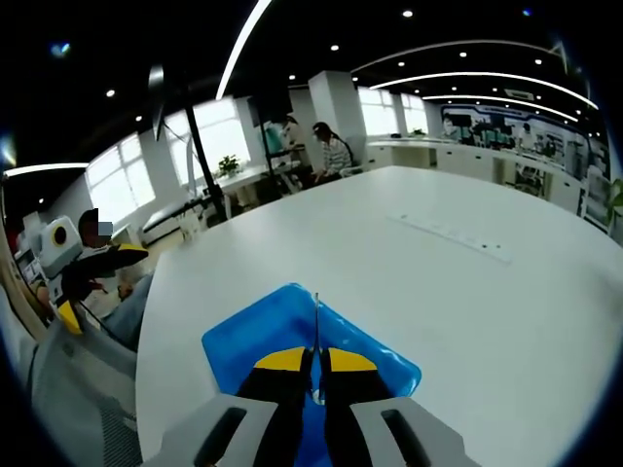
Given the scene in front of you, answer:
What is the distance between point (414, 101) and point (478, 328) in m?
7.36

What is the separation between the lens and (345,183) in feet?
2.61

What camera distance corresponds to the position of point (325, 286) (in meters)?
0.29

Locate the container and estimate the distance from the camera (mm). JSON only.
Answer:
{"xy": [244, 336], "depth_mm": 200}

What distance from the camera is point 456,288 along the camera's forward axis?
22.4 cm

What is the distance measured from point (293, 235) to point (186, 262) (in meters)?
0.29

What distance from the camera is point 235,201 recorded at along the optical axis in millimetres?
2790

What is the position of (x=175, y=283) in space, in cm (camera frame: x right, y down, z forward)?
(-30.8, 7.6, 37.7)

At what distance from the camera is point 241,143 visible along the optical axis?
11.993ft

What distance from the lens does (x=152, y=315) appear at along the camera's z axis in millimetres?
289

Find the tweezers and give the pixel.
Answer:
[316, 326]

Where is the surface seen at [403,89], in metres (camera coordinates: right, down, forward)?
(2.617, -4.710, 4.227)

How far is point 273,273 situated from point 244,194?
266.7 cm

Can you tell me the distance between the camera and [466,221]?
363 millimetres

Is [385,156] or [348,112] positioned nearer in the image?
[385,156]

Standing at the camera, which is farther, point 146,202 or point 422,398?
point 146,202

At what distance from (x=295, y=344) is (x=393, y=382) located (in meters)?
0.12

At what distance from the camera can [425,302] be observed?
22.2cm
